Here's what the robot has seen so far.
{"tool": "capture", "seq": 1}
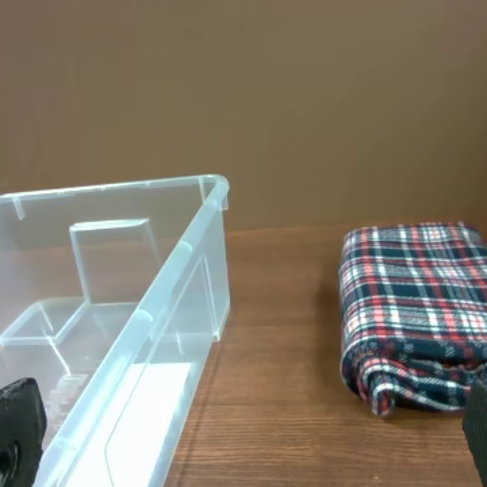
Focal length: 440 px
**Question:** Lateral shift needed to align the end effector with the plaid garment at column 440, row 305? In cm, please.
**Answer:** right: 13.6cm

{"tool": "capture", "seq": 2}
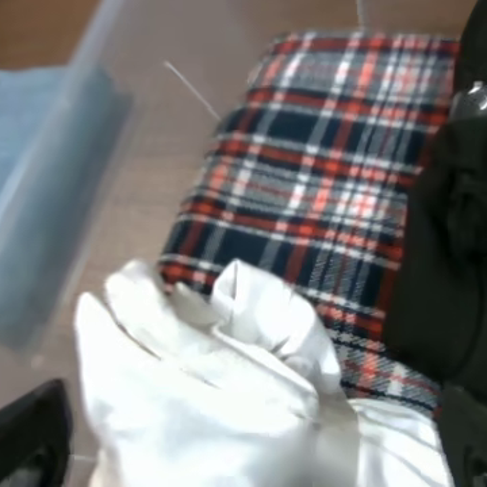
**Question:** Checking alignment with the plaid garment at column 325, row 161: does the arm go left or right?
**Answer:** right

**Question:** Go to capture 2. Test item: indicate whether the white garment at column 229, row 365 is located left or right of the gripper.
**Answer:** left

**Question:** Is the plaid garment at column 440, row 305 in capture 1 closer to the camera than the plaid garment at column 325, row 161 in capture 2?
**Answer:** no

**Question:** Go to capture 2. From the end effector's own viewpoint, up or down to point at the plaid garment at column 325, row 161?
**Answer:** up

